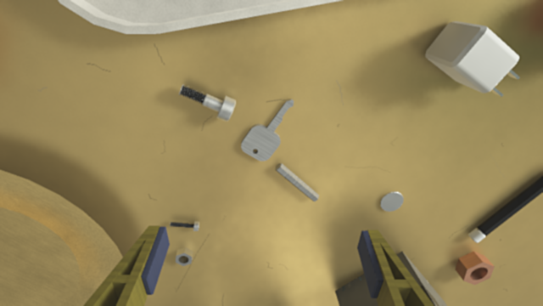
What is the range offset of the nut at x=182, y=259 behind the key at x=265, y=136 in cm?
4.6 centimeters.
The surface at x=215, y=168 from the nut at x=182, y=259, distance in cm?
9.1 centimeters.
Looking at this photo, what's the depth of the charger at x=473, y=56 in cm?
17.8 centimeters.
